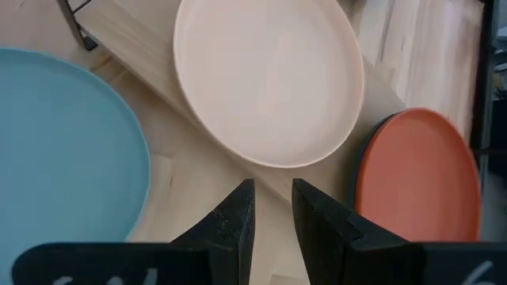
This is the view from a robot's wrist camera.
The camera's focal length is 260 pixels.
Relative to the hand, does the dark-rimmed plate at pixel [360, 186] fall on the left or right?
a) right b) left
a

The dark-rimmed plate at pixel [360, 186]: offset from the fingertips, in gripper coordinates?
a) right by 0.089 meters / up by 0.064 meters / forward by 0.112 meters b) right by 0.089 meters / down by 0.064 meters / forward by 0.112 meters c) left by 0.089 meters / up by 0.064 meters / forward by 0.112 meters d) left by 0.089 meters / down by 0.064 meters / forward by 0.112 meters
b

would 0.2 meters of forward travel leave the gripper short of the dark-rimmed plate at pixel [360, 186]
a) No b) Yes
a

